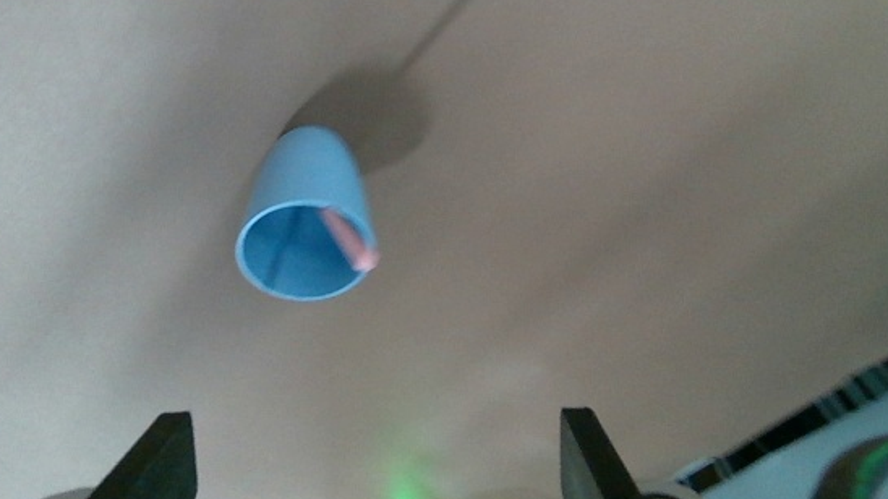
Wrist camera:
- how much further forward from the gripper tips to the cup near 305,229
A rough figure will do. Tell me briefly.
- Something like 11 inches.
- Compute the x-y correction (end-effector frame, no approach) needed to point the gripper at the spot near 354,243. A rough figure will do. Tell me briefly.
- 1 inch to the left and 0 inches up.
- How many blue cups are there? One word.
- One
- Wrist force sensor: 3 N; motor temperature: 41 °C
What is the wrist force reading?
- 3 N
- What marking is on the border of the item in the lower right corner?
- It has a dark band with lighter bluish stripes or blocks.
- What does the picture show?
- A blue cup with a pink object in it lies on a plain pale surface, with dark gripper fingers at the bottom edge and part of a patterned item in the lower right corner.
